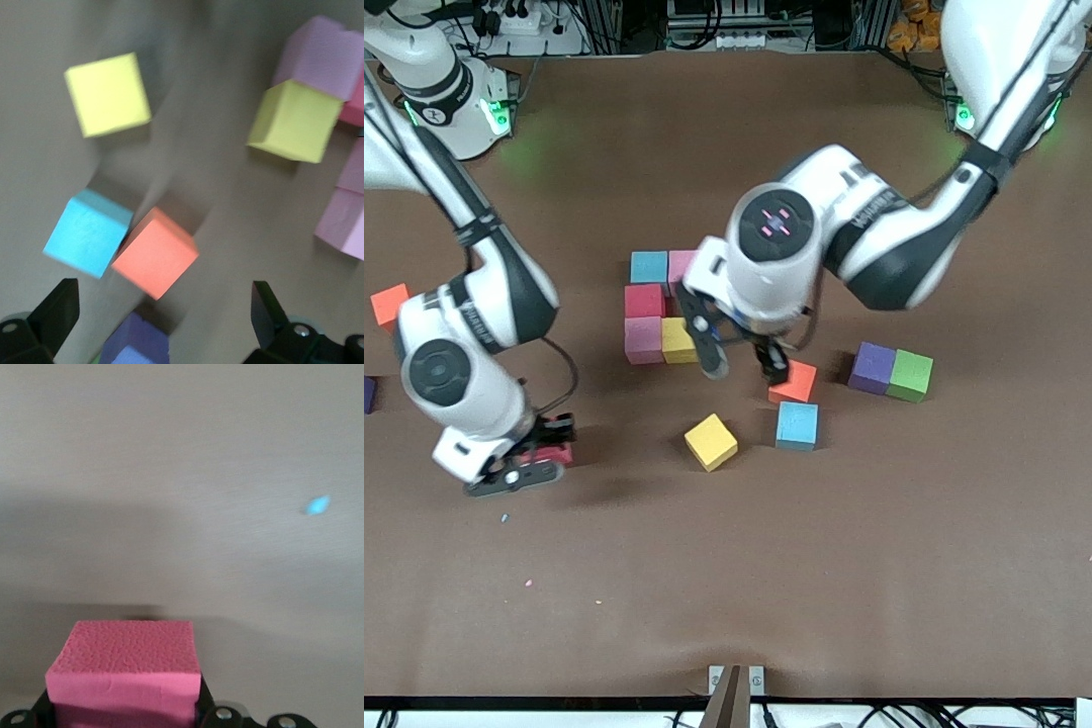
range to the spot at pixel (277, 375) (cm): 20.8
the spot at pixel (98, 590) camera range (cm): 20.9
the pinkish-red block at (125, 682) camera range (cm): 11.8
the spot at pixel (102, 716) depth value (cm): 11.9
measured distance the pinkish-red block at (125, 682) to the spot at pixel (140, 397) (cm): 16.1
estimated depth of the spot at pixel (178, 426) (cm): 20.6
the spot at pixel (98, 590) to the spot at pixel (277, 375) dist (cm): 16.8
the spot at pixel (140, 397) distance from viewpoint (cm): 20.3
